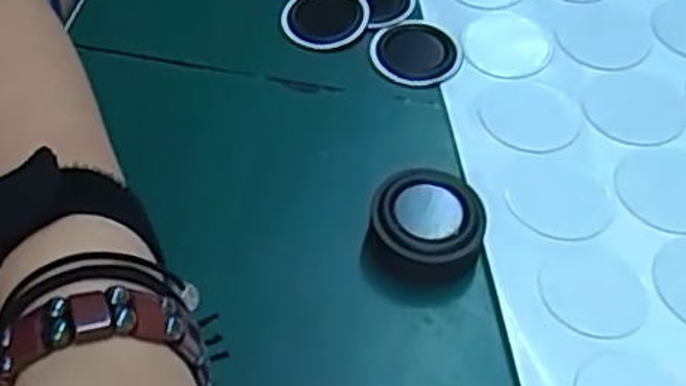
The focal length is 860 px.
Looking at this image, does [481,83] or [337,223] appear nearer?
[337,223]

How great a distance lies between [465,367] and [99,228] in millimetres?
140

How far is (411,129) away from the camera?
354 millimetres

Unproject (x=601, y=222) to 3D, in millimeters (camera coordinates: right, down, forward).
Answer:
(91, 10, 326)

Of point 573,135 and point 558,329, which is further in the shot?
point 573,135

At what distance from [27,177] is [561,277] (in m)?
0.184

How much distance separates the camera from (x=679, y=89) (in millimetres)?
362

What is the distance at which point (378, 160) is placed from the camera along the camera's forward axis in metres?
0.346

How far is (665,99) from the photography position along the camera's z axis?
359 millimetres

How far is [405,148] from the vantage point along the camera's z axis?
0.349 meters

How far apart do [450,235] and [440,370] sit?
0.147ft

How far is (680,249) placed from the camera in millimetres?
320

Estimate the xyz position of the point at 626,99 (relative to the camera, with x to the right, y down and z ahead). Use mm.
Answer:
(112, -38, 359)

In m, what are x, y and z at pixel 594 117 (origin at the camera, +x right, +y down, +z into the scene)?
(0.098, -0.031, 0.355)

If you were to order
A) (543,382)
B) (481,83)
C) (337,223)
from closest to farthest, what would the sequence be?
(543,382) < (337,223) < (481,83)

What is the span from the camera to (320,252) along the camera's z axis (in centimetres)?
32.5

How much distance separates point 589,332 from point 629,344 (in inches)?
0.49

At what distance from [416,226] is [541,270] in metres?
0.045

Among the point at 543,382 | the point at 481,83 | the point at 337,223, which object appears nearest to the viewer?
the point at 543,382

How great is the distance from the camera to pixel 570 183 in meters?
0.335

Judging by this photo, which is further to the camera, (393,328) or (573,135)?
(573,135)

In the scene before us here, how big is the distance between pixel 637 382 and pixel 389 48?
16.5 cm

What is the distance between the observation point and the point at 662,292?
309 mm
